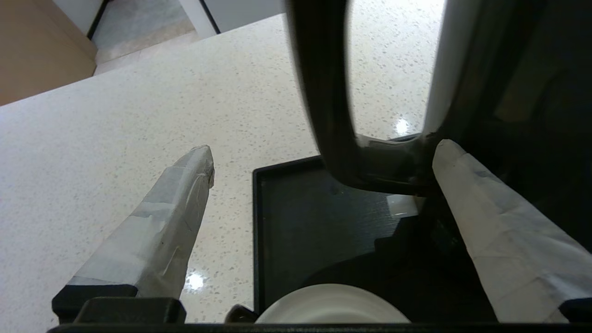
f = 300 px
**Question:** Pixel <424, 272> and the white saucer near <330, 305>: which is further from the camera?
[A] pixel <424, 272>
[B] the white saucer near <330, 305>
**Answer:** A

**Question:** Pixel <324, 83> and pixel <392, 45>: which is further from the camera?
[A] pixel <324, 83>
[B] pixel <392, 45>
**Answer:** B

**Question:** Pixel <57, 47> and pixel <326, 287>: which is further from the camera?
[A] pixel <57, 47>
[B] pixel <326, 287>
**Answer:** A

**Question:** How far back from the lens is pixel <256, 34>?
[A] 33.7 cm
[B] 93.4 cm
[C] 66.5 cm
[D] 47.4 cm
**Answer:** D

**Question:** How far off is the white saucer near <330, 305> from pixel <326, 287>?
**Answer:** 0.9 cm

